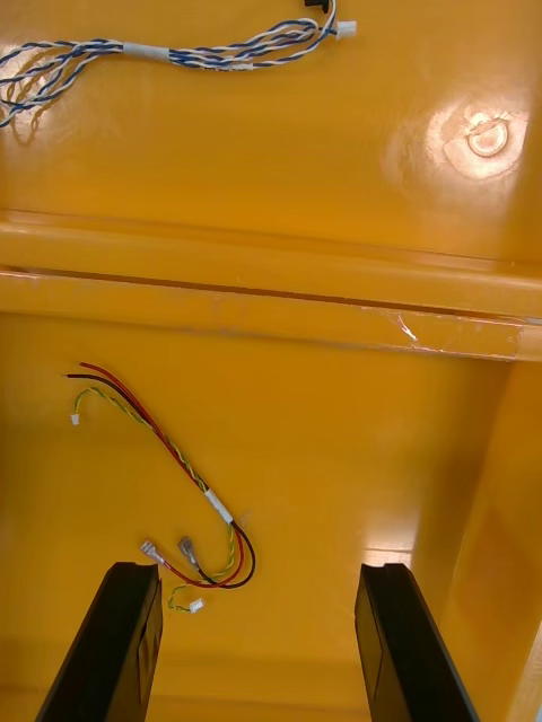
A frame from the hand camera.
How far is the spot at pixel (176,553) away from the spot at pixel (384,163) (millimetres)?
I'd say 243 millimetres.

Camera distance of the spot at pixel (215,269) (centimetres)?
Somewhere near 16.0 centimetres.

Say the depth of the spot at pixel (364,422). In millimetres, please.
That's 245 millimetres.

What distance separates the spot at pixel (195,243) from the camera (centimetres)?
Roughly 16.0 centimetres from the viewpoint.

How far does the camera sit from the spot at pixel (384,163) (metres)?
It's 0.209 metres away.

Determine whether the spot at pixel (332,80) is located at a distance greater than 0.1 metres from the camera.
yes

